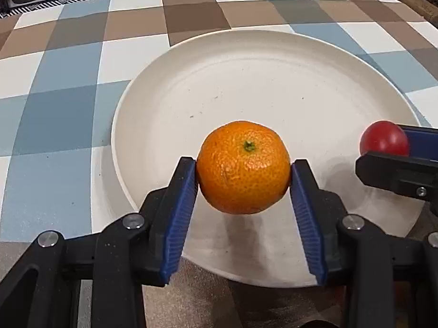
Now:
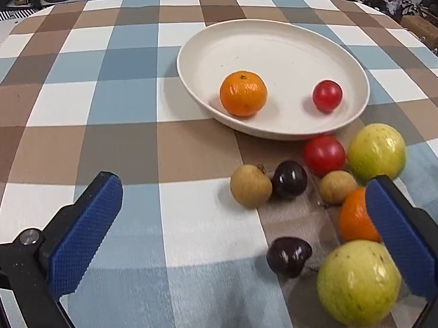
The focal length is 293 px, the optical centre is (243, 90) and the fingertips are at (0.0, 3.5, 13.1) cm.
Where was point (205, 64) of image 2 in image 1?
[164, 115]
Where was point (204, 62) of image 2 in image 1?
[163, 113]
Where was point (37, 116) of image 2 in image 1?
out of view
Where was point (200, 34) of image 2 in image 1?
[159, 62]
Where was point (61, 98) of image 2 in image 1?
out of view
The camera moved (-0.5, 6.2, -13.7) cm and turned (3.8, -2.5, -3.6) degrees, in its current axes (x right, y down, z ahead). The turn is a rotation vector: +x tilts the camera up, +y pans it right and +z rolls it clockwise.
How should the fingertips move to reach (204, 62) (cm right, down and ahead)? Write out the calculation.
In image 1: (163, 113)
Lens distortion: small
With the camera's turn undone = (163, 113) rotated by (-3.8, 2.5, 3.6) degrees = (174, 128)
Disparity in y = 128 - 62 = 66 px
Pixels from centre = 128 - 90 = 38 px
Depth = (focal length * move down - pixels from centre * move ahead) / disparity = (293 * 6.2 - 38 * (-13.7)) / 66 = (1816.6 - (-520.6)) / 66 = 2337.2 / 66 = 35.4 cm
Right of the camera = (x - centre x) * depth / focal length = (204 - 243) * 35.4 / 293 = -4.7 cm
Down from the camera = (y - centre y) * depth / focal length = (62 - 90) * 35.4 / 293 = -3.4 cm
From the fingertips = (right, down, depth) - fingertips = (-4.7, -3.4, 35.4) - (0.0, 3.5, 13.1) = (-4.7, -6.9, 22.3) cm
Between the fingers? no
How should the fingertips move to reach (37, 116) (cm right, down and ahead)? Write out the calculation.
In image 1: out of view, so can't triangulate
Depth ~ 24.7 cm
Right of the camera ~ -21.3 cm
Down from the camera ~ 2.7 cm
From the fingertips = (right, down, depth) - fingertips = (-21.3, 2.7, 24.7) - (0.0, 3.5, 13.1) = (-21.3, -0.8, 11.6) cm
Between the fingers? no
